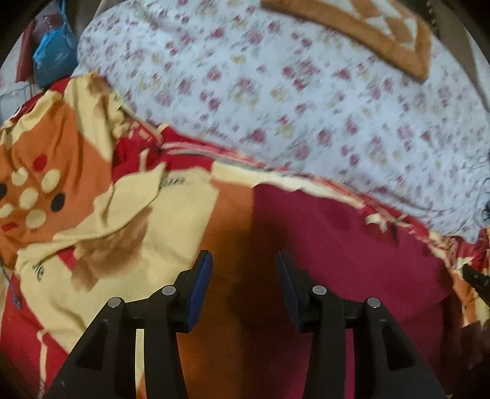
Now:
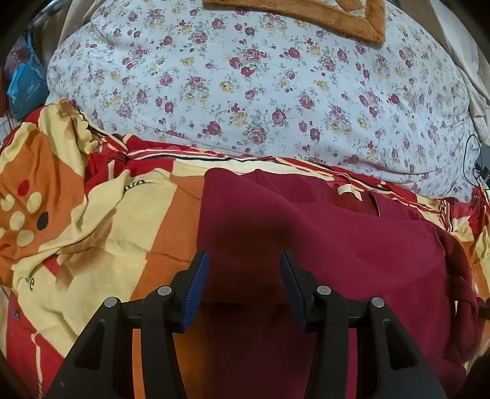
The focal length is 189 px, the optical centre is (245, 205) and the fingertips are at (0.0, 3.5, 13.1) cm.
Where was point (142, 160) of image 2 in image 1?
[177, 155]
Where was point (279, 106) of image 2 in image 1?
[326, 126]
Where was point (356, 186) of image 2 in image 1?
[381, 217]
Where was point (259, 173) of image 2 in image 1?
[301, 193]
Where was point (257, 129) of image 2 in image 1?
[302, 145]
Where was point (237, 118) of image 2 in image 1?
[285, 130]
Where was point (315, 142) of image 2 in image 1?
[353, 168]
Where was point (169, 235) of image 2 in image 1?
[212, 245]
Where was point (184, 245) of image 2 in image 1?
[229, 259]
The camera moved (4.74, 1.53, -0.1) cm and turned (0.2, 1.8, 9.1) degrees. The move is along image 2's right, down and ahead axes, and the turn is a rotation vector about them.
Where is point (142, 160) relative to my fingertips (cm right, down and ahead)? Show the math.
In image 1: (177, 155)
Lens distortion: too large to triangulate
Depth ≈ 28.3 cm
Right of the camera ≈ -17.7 cm
Down from the camera ≈ -7.8 cm
Offset = (right, down, depth) - fingertips = (-17.7, -7.8, 28.3) - (0.0, 3.5, 13.1) = (-17.7, -11.3, 15.2) cm
Would closing now pinch that exact spot? no
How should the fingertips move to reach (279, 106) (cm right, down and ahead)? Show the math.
In image 1: (326, 126)
Lens distortion: too large to triangulate
Depth ≈ 28.2 cm
Right of the camera ≈ 5.7 cm
Down from the camera ≈ -16.6 cm
Offset = (right, down, depth) - fingertips = (5.7, -16.6, 28.2) - (0.0, 3.5, 13.1) = (5.7, -20.1, 15.1) cm
Would closing now pinch that exact spot? no
